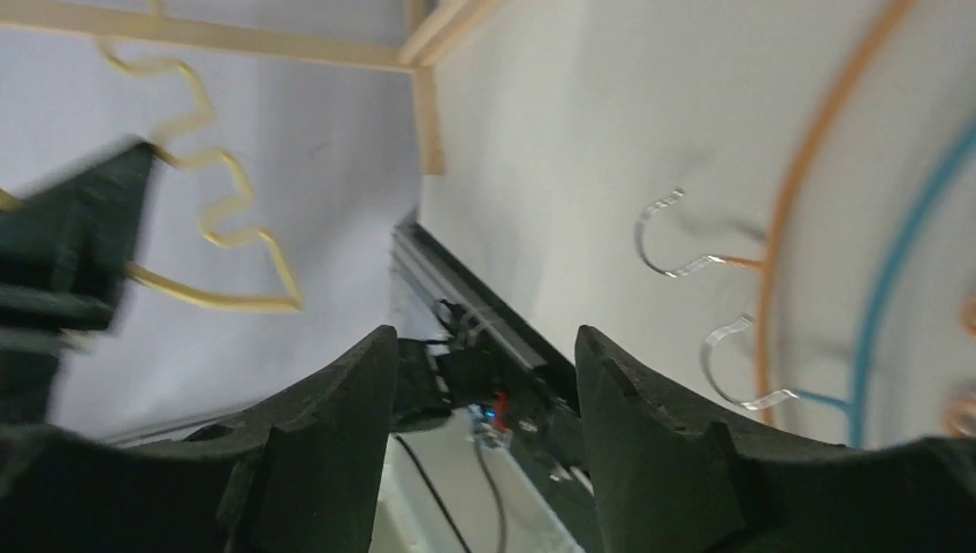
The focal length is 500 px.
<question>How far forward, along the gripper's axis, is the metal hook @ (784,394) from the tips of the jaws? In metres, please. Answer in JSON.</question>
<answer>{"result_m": 0.043}</answer>
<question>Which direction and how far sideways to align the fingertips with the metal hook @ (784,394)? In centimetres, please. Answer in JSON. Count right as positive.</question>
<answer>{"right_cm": 16.8}</answer>
